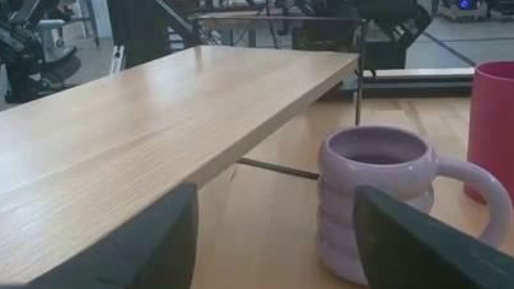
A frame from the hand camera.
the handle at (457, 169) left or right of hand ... right
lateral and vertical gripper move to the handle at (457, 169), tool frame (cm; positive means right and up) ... (15, -6)
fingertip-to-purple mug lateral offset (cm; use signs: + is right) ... 11
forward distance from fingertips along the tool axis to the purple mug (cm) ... 21
